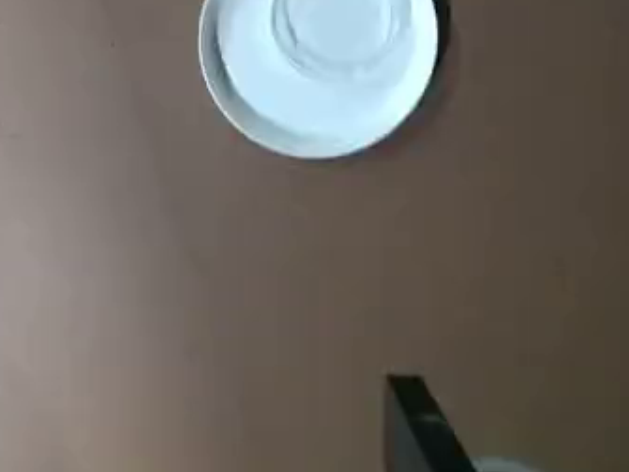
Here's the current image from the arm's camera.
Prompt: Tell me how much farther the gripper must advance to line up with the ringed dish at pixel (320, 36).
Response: 43.3 centimeters

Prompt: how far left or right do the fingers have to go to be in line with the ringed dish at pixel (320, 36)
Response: 8.9 centimeters to the right

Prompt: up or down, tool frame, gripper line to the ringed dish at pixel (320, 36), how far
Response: 7.8 centimeters up

